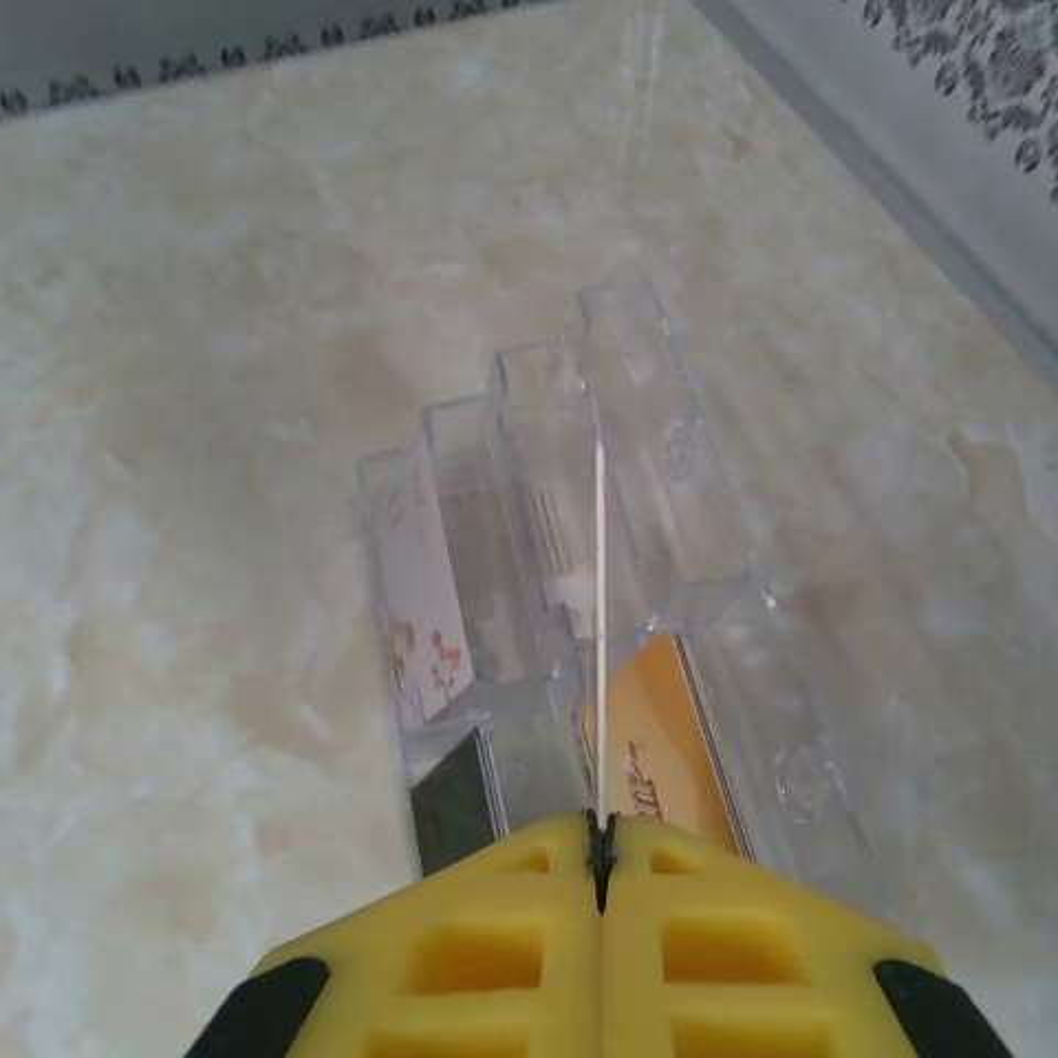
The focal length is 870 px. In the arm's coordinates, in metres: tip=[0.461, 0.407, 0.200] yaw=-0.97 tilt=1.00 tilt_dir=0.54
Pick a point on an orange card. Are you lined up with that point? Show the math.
Orange card: at (657, 739)
Going straight down, the gripper lands at: (542, 988)
Error right in the image ≈ 0.023 m
Error up in the image ≈ 0.047 m
Image right, in the arm's axes = (cos(yaw), sin(yaw)) = (cos(-0.97), sin(-0.97)) = (0.565, -0.825)
Image up, in the arm's axes = (-sin(yaw), cos(yaw)) = (0.825, 0.565)
Move = error right · image right + error up · image up = 0.023 · (0.565, -0.825) + 0.047 · (0.825, 0.565) = (0.052, 0.008) m
New position = tip + move = (0.461, 0.407) + (0.052, 0.008) = (0.513, 0.415) m
Distance to move = √(0.052² + 0.008²) = 0.053 m
Lined up (within 0.02 m)? 0.053 ≥ 0.02, so no
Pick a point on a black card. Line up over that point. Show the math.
Black card: at (448, 803)
Going straight down, the gripper lands at: (542, 988)
Error right in the image ≈ -0.028 m
Error up in the image ≈ 0.046 m
Image right, in the arm's axes = (cos(yaw), sin(yaw)) = (cos(-0.97), sin(-0.97)) = (0.565, -0.825)
Image up, in the arm's axes = (-sin(yaw), cos(yaw)) = (0.825, 0.565)
Move = error right · image right + error up · image up = -0.028 · (0.565, -0.825) + 0.046 · (0.825, 0.565) = (0.022, 0.049) m
New position = tip + move = (0.461, 0.407) + (0.022, 0.049) = (0.483, 0.456) m
Distance to move = √(0.022² + 0.049²) = 0.054 m
Already lined up (within 0.02 m)? 0.054 ≥ 0.02, so no
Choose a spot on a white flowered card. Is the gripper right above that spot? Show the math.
White flowered card: at (417, 629)
Going straight down, the gripper lands at: (542, 988)
Error right in the image ≈ -0.042 m
Error up in the image ≈ 0.099 m
Image right, in the arm's axes = (cos(yaw), sin(yaw)) = (cos(-0.97), sin(-0.97)) = (0.565, -0.825)
Image up, in the arm's axes = (-sin(yaw), cos(yaw)) = (0.825, 0.565)
Move = error right · image right + error up · image up = -0.042 · (0.565, -0.825) + 0.099 · (0.825, 0.565) = (0.058, 0.091) m
New position = tip + move = (0.461, 0.407) + (0.058, 0.091) = (0.519, 0.498) m
Distance to move = √(0.058² + 0.091²) = 0.108 m
Lined up (within 0.02 m)? 0.108 ≥ 0.02, so no
